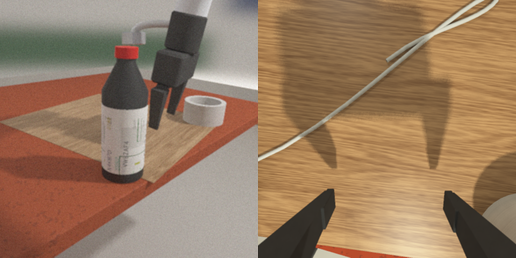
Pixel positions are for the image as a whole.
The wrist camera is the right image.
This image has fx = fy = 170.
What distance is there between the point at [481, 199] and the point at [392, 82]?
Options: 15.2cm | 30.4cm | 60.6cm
15.2cm
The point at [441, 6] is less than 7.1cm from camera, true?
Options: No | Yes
No
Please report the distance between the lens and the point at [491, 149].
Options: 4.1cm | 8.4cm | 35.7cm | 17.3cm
17.3cm
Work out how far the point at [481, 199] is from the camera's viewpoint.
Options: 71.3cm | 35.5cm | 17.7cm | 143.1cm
17.7cm
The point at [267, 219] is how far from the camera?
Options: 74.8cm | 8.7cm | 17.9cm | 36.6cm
17.9cm
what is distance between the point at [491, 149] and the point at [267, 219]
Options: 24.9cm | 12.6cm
24.9cm
